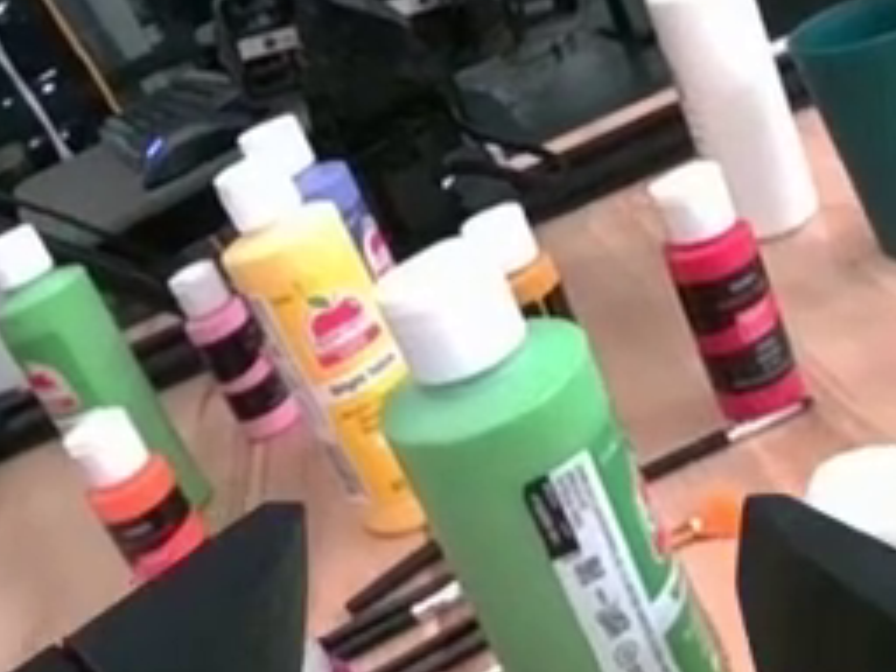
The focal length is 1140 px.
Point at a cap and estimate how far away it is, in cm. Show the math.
Pixel: (449, 295)
Edges: (421, 254), (481, 373)
Span in pixels = √((481 - 421)² + (373 - 254)²) = 133 px
Physical span ≈ 2.8 cm
Distance = focal length · physical span / span in pixels = 1140 · 2.8 / 133 = 24.0 cm
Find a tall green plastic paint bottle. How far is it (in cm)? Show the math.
Pixel: (502, 432)
Edges: (471, 594), (648, 519)
Span in pixels = √((648 - 471)² + (594 - 519)²) = 192 px
Physical span ≈ 4.2 cm
Distance = focal length · physical span / span in pixels = 1140 · 4.2 / 192 = 24.9 cm
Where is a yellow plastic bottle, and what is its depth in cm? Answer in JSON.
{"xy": [292, 260], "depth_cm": 42.7}
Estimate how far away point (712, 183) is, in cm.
41.1
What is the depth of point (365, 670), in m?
0.406
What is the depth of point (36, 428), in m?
0.783
